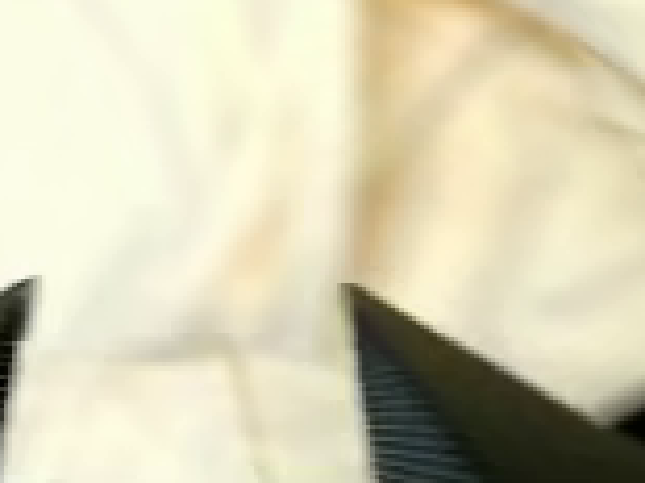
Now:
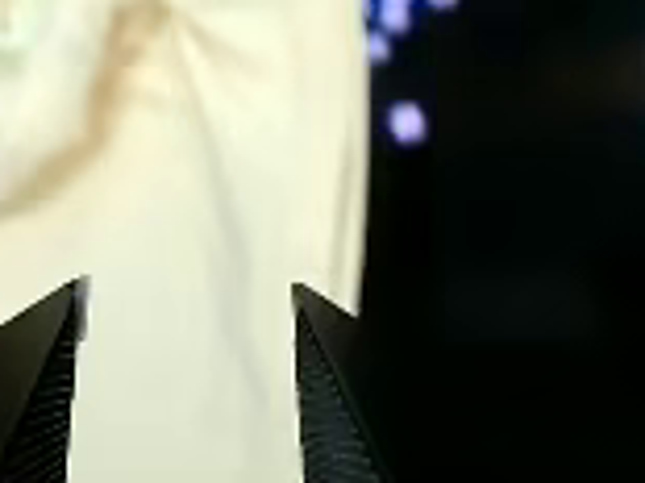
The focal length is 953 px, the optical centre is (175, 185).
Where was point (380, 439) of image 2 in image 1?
on the gripper
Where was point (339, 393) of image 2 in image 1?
on the gripper
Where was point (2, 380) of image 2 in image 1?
on the gripper
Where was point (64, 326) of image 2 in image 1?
on the gripper
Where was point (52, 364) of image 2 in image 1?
on the gripper
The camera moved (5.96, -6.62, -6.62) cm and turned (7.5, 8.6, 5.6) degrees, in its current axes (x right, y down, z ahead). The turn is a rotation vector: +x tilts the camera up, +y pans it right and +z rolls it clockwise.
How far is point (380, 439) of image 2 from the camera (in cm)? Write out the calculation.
Same point in image 1: it moves with the camera, so can't triangulate
Depth by eye ≈ 11.6 cm
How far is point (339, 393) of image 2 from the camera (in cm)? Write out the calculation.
Same point in image 1: it moves with the camera, so can't triangulate
Depth by eye ≈ 13.2 cm
